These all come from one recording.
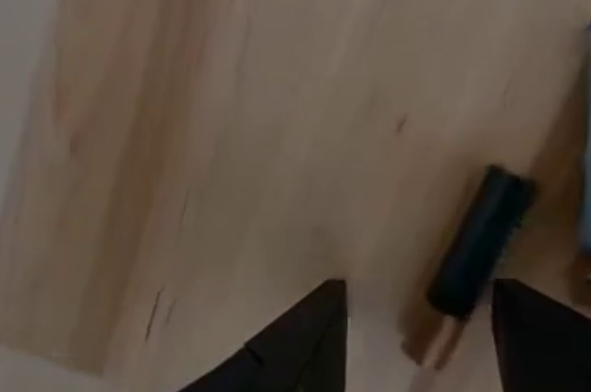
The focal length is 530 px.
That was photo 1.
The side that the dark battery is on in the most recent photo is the right.
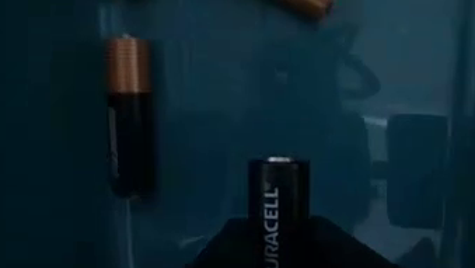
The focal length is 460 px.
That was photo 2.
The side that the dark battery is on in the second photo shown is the left.
